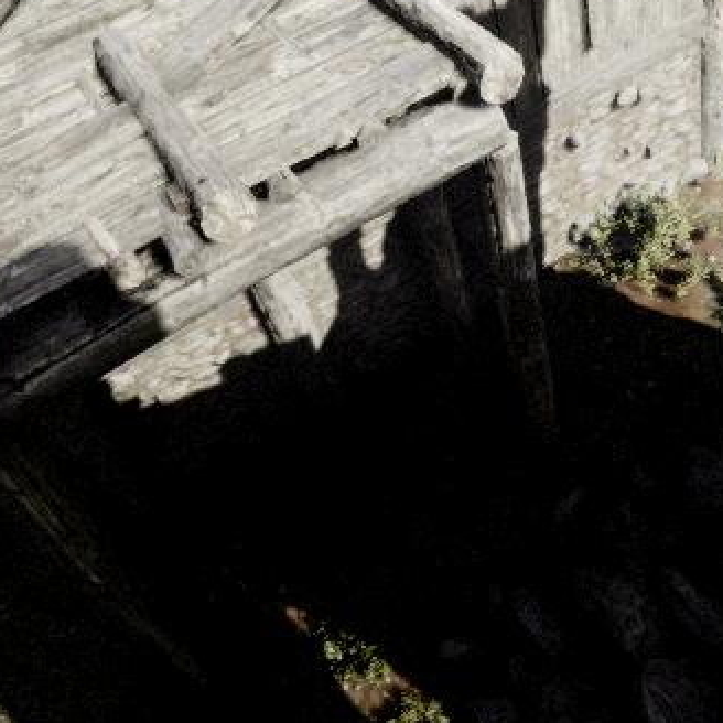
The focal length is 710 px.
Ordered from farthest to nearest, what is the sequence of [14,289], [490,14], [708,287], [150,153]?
1. [708,287]
2. [490,14]
3. [150,153]
4. [14,289]

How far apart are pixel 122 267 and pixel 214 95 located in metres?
1.55

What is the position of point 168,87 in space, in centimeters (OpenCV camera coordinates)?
(-151, -215, 525)

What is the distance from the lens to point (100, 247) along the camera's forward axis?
4766 mm

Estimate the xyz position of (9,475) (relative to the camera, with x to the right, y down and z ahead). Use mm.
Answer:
(-2503, 765, 5240)

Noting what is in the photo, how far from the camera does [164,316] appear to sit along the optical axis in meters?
4.94

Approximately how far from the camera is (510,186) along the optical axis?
580 centimetres

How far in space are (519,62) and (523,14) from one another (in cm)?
295

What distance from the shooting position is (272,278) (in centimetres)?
762

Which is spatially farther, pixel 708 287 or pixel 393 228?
pixel 708 287

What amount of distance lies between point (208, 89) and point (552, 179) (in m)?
5.66

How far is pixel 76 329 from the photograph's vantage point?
4.80m

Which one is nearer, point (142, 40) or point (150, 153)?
point (150, 153)

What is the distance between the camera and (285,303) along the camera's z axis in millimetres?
7944

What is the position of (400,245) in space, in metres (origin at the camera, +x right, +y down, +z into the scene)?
(0.48, -1.47, 8.58)

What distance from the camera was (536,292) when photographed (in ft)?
22.5

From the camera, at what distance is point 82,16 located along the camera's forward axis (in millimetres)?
5487

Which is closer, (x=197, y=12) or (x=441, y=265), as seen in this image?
(x=197, y=12)

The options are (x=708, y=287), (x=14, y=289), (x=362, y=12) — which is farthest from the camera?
(x=708, y=287)

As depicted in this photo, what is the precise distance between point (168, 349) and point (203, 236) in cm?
334

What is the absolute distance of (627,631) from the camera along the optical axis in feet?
23.6

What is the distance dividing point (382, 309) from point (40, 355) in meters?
5.15

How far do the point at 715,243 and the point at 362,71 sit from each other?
704 cm
